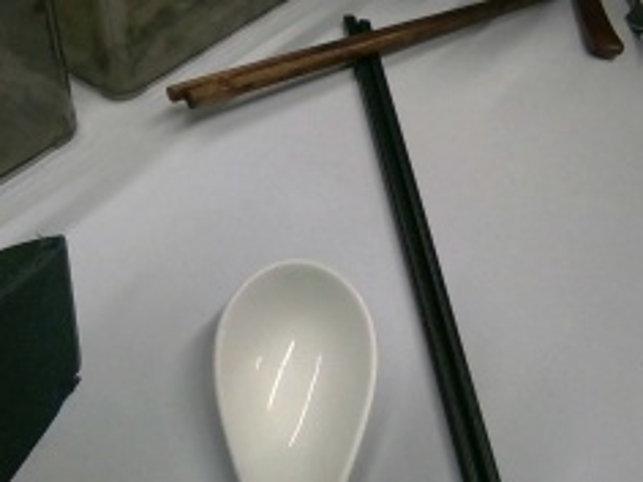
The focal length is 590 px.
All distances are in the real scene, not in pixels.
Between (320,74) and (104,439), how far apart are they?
0.581 ft

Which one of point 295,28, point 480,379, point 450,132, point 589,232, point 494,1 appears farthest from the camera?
point 494,1

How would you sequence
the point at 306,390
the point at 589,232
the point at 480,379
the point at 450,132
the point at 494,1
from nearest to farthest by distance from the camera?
the point at 306,390
the point at 480,379
the point at 589,232
the point at 450,132
the point at 494,1

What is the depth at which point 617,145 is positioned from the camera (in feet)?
0.839

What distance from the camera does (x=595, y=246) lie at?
215 millimetres

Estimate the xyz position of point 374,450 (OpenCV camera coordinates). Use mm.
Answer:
(14, 55, 158)

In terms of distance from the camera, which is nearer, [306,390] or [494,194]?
[306,390]

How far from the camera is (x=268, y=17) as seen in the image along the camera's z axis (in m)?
0.287

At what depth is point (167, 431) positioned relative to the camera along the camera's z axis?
0.154 meters

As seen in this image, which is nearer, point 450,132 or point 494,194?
point 494,194

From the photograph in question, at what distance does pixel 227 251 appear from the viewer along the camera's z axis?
0.193 metres

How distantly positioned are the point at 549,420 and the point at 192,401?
3.92 inches

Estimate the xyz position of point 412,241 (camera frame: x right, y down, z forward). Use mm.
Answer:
(31, 0, 202)

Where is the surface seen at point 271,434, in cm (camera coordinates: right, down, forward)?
(-1.2, 4.6, 14.4)

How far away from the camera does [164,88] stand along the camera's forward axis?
0.243 metres

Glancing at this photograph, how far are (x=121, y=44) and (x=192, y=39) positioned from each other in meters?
0.039

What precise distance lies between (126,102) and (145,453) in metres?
0.143

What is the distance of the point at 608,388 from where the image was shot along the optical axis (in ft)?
0.586

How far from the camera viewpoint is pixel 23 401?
0.073m

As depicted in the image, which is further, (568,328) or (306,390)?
(568,328)

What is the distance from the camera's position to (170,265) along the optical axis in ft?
0.614

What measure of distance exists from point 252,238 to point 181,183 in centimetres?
3.5

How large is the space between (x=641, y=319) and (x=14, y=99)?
216 millimetres
